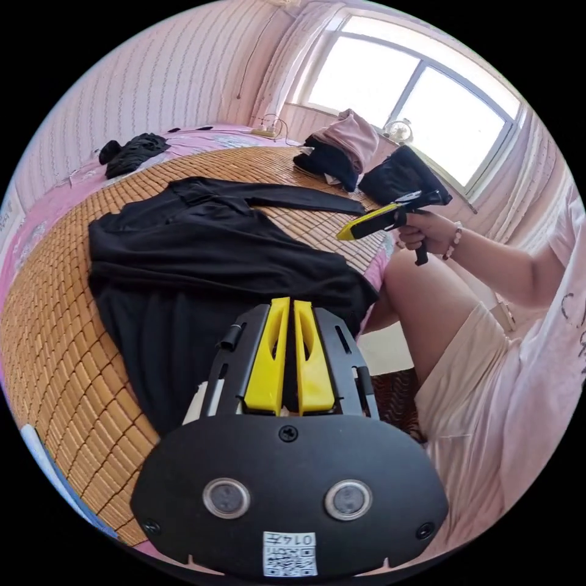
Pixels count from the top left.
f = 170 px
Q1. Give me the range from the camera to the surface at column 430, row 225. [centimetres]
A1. About 19.8 centimetres.

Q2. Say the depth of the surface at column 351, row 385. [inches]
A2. About 2.6 inches.

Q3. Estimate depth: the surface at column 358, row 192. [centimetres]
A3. About 59.7 centimetres.

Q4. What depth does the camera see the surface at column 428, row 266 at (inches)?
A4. About 11.8 inches.

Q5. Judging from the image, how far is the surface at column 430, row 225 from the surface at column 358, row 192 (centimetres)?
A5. About 51.5 centimetres.

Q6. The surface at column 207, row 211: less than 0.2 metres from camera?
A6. Nope.

